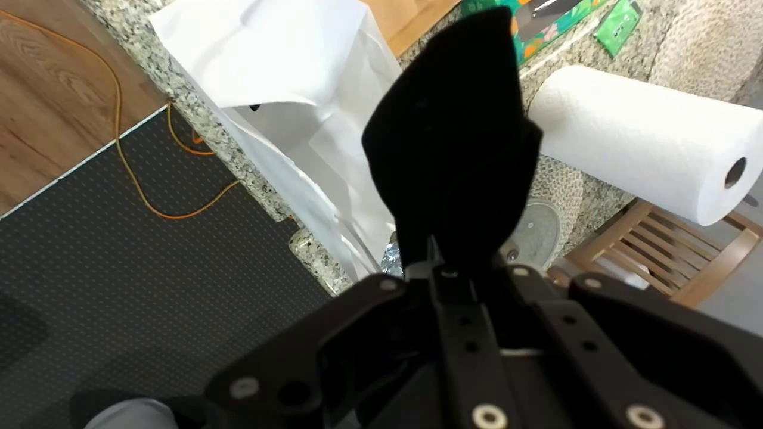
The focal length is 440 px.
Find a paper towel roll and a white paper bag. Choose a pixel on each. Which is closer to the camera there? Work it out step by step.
Paper towel roll: at (666, 142), depth ≈ 53.6 cm
White paper bag: at (289, 55), depth ≈ 33.1 cm
Comparison: 33.1 < 53.6
Closer to the camera: white paper bag
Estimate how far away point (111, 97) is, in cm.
124.4
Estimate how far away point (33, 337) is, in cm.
144.1
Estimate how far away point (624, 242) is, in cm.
158.4
